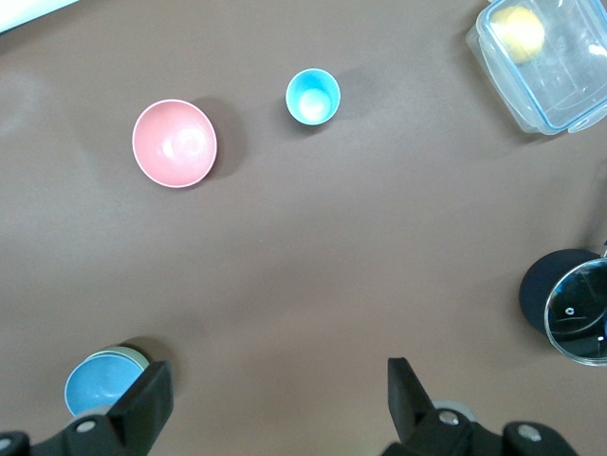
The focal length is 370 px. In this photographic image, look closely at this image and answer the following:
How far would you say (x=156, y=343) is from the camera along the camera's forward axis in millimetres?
691

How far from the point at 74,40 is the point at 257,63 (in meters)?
0.310

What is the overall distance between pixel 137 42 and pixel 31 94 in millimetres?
210

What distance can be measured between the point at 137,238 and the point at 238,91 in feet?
1.032

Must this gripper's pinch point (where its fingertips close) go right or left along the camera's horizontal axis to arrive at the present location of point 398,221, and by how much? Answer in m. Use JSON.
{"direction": "right", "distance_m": 0.168}

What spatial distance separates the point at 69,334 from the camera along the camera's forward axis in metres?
0.702

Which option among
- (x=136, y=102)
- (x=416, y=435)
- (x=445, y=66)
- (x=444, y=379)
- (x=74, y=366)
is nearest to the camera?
(x=416, y=435)

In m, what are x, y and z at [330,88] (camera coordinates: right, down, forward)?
(0.038, -0.216, 0.562)

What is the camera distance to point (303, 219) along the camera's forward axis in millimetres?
632

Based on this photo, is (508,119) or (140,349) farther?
(140,349)

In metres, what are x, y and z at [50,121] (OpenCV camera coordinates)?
(-0.443, -0.188, 0.631)

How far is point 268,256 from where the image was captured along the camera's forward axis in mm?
647

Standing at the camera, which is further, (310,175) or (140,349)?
(140,349)

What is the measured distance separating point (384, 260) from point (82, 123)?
22.54 inches

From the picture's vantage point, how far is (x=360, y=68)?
0.583 metres

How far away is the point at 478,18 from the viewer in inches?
19.98

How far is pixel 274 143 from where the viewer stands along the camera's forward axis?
61.3 centimetres

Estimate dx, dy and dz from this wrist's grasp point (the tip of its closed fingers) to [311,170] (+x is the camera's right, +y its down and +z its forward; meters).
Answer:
(0.020, -0.159, 0.453)

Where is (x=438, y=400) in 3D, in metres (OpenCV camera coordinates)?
(0.246, 0.316, 0.675)

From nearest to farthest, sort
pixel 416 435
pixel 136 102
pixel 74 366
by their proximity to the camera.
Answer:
pixel 416 435
pixel 136 102
pixel 74 366

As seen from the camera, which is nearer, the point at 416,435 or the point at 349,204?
the point at 416,435

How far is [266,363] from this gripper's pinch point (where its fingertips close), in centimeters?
55.7

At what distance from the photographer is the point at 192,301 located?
2.206 feet

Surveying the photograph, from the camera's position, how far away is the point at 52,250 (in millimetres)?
674

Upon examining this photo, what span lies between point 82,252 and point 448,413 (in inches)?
28.51

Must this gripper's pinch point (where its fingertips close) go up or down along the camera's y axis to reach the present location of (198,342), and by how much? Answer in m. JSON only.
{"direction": "down", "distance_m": 0.152}

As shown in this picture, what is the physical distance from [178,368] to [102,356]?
135 mm
